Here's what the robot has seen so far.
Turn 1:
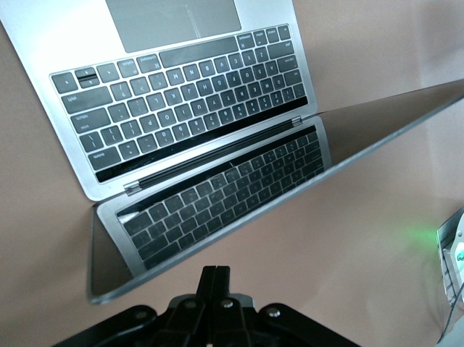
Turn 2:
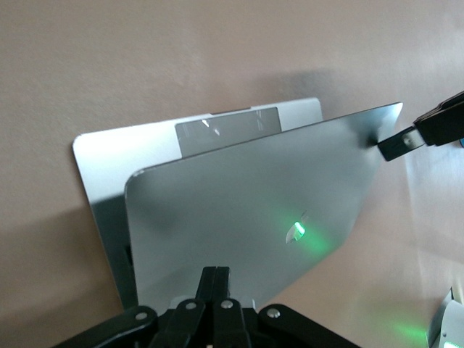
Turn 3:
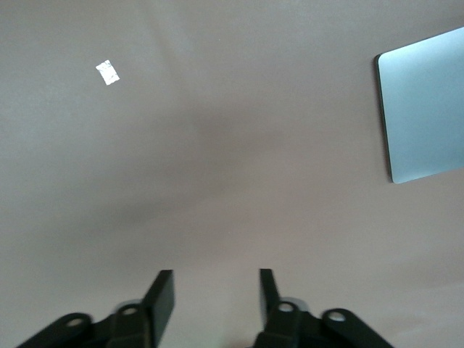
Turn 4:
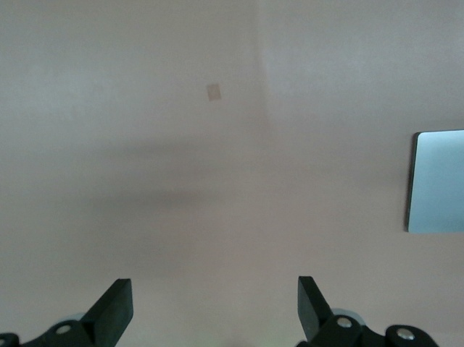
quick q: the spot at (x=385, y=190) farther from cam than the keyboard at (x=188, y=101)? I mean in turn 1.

Yes.

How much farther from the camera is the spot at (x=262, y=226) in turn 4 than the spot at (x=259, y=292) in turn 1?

0.219 m.

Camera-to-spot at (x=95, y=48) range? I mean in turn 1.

0.257 m.

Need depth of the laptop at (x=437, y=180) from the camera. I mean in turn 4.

0.549 m.

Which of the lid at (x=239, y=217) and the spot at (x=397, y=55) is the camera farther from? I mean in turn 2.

The spot at (x=397, y=55).

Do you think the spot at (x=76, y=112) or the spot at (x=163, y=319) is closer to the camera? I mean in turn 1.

The spot at (x=163, y=319).

